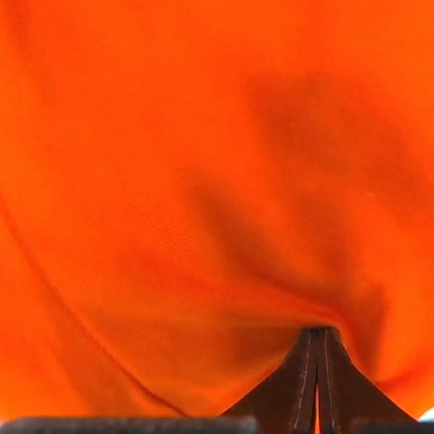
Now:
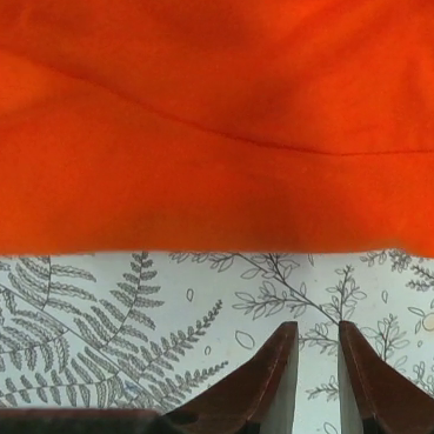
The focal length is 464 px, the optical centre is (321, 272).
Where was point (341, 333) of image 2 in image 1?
on the gripper
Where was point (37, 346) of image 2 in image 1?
out of view
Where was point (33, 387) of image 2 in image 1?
out of view
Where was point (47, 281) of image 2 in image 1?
out of view
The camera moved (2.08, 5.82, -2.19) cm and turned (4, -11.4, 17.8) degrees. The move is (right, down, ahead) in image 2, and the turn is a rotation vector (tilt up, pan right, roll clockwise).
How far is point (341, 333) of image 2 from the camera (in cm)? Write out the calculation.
In image 1: it moves with the camera, so can't triangulate
Depth by eye ≈ 13.3 cm
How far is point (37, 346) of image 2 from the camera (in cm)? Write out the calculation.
In image 1: out of view, so can't triangulate
Depth by eye ≈ 16.8 cm
